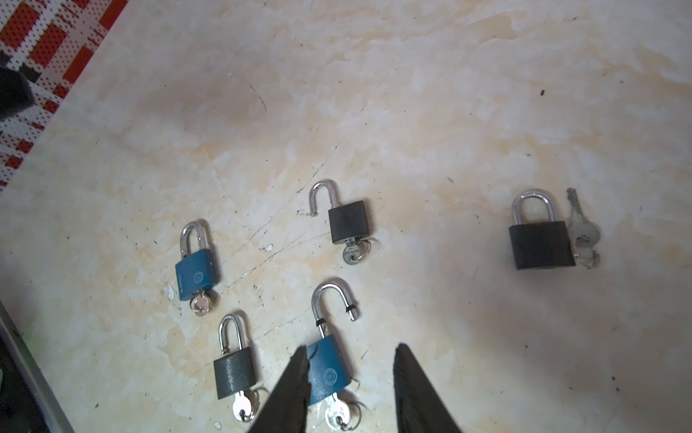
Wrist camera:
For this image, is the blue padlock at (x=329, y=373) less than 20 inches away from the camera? Yes.
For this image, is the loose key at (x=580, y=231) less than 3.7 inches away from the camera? No.
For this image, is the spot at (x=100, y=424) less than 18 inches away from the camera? Yes.
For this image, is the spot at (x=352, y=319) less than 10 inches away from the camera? Yes.
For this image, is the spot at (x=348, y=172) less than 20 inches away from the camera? Yes.
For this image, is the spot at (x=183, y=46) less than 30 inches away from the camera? Yes.
